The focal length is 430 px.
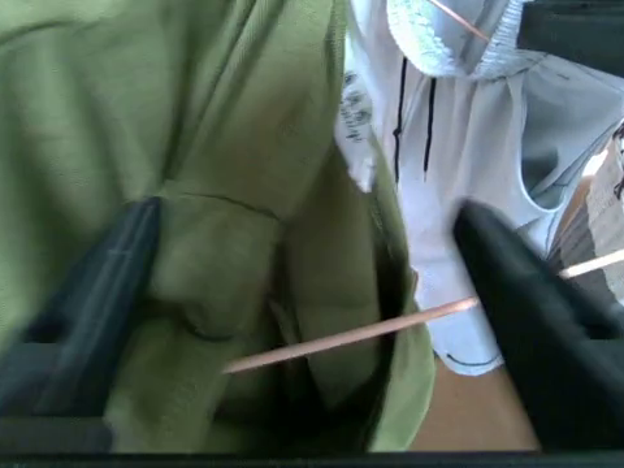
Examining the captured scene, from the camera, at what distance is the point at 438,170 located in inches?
19.77

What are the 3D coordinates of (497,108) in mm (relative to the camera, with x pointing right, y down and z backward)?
(156, -107, -373)

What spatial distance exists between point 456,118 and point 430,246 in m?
0.207

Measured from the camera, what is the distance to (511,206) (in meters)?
0.380

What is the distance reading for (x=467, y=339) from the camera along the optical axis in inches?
28.17

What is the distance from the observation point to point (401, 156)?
56.7cm

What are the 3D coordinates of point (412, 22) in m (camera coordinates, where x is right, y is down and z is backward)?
(0.098, -0.208, -0.424)

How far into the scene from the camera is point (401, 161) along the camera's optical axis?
57.1 centimetres

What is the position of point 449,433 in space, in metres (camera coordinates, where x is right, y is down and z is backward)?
(0.323, 0.473, -1.030)

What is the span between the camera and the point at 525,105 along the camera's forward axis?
354 millimetres

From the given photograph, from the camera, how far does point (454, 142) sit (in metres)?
0.446

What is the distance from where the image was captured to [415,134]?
514mm

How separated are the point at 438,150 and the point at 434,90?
0.226 ft

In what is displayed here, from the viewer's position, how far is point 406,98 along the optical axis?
1.619 ft
